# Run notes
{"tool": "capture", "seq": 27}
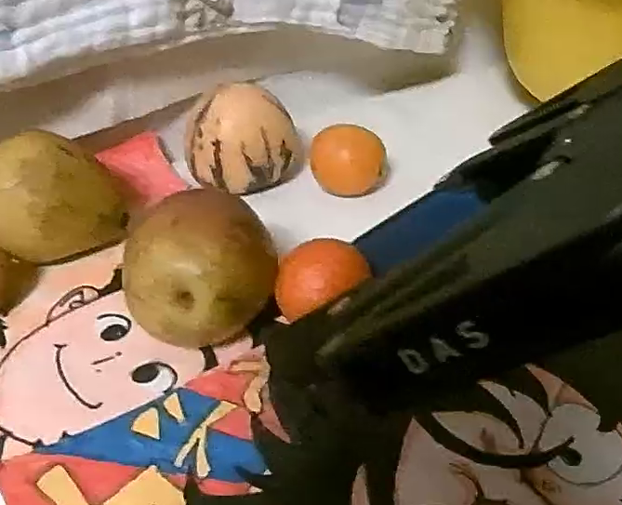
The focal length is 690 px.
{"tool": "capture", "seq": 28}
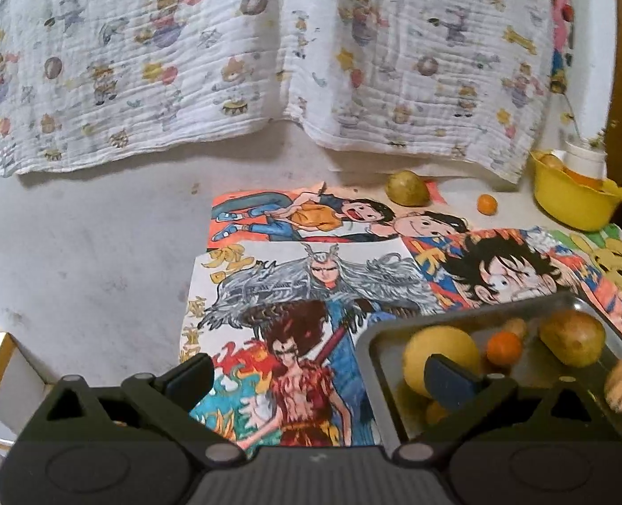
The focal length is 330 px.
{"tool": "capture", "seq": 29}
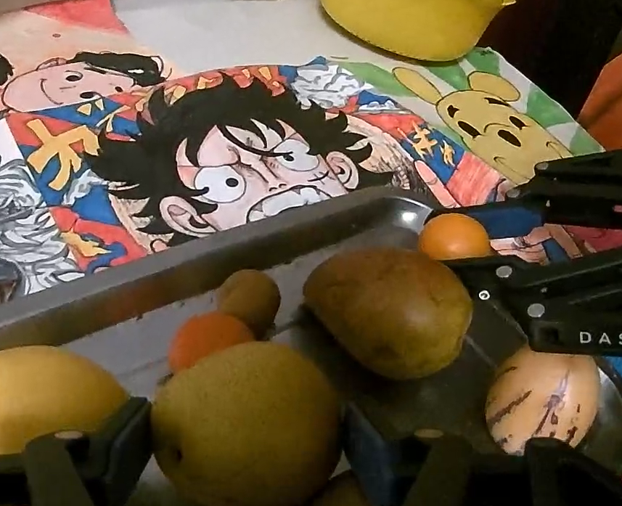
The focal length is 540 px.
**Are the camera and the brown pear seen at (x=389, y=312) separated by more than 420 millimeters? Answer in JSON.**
{"result": false}

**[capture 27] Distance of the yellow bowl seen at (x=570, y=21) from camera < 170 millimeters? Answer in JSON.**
{"result": false}

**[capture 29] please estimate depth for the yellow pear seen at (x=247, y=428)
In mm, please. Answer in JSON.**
{"result_mm": 125}

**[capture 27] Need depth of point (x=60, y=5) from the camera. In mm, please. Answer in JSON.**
{"result_mm": 265}

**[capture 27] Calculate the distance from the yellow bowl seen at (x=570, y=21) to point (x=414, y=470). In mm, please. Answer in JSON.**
{"result_mm": 252}

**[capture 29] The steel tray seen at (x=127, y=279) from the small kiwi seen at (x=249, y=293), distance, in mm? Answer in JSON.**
{"result_mm": 52}

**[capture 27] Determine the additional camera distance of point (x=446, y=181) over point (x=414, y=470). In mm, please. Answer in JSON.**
{"result_mm": 34}

